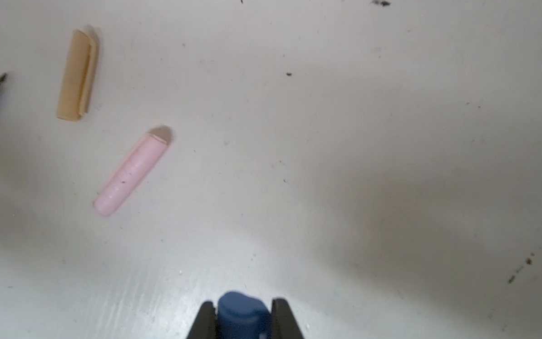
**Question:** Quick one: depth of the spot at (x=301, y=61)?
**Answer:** about 16.8 cm

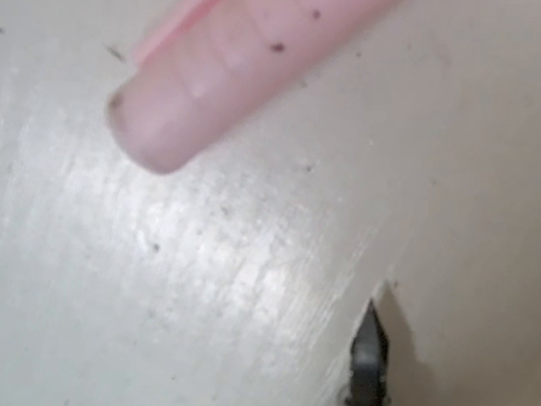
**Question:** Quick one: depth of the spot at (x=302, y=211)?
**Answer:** about 8.7 cm

